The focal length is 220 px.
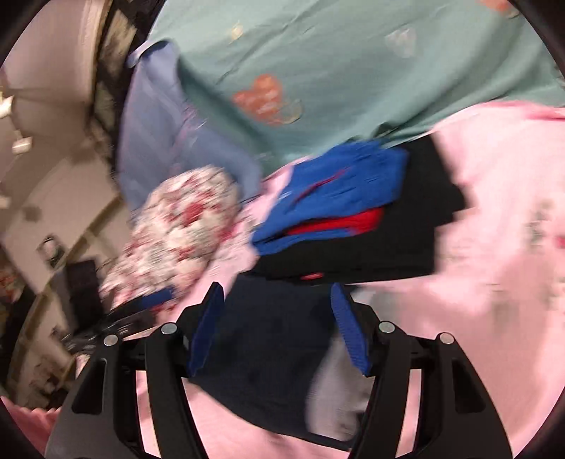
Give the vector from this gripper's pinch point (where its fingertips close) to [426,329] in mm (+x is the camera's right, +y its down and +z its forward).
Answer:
(127, 49, 13)

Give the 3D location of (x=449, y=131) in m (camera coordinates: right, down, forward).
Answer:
(0.249, -0.145, 0.219)

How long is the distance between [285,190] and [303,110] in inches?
8.26

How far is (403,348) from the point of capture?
0.064 m

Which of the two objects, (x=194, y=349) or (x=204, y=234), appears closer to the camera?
(x=194, y=349)

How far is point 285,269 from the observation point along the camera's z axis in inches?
11.63

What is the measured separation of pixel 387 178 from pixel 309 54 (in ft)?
0.921

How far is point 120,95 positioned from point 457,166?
1430mm

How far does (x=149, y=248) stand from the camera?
0.536m

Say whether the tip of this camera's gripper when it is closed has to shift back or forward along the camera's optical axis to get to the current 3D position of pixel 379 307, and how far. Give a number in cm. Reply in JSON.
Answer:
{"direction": "forward", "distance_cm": 6.2}

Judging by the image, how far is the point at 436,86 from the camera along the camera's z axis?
22.0 centimetres

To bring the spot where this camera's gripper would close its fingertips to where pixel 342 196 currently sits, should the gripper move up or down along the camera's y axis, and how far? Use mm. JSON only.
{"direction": "up", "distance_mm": 76}

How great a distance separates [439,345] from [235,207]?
0.594m

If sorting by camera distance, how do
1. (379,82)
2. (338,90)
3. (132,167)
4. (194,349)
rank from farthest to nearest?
(132,167)
(338,90)
(379,82)
(194,349)

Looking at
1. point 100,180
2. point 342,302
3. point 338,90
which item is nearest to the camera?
point 342,302

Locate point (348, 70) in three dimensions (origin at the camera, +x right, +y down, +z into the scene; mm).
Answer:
(124, -286, 297)

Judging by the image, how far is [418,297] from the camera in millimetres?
168

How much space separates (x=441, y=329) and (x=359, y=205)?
0.156m

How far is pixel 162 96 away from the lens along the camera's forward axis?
52.8 centimetres

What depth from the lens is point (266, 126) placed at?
514 mm

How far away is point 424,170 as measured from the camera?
19.9cm

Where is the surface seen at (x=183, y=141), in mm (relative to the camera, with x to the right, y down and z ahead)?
(-336, -312, 663)

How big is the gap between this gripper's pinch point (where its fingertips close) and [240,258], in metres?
0.328

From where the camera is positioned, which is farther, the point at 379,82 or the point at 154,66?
the point at 154,66

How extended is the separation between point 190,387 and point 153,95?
2.664ft

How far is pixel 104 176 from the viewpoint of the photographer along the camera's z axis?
1683 millimetres

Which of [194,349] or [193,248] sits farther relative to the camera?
[193,248]
